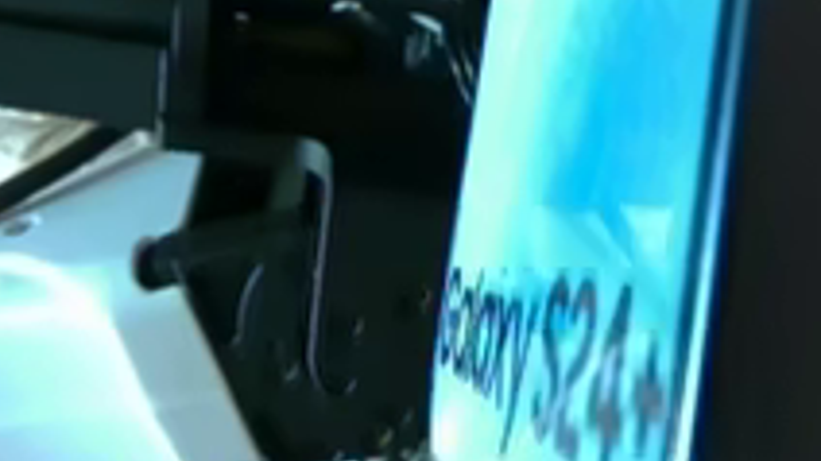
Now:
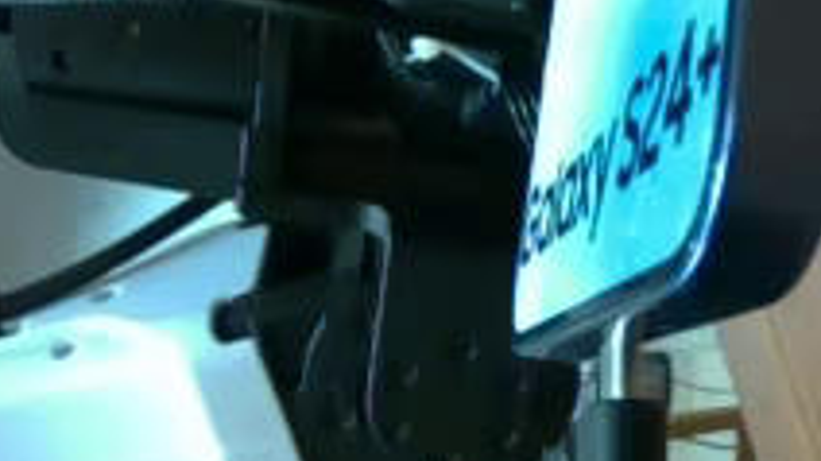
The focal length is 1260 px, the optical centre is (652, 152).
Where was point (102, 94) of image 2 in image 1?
moved
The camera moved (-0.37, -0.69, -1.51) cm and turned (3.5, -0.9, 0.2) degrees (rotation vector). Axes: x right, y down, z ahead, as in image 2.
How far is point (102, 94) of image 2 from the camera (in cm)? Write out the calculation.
Same point in image 1: it moved, so can't triangulate
Depth ≈ 25.0 cm
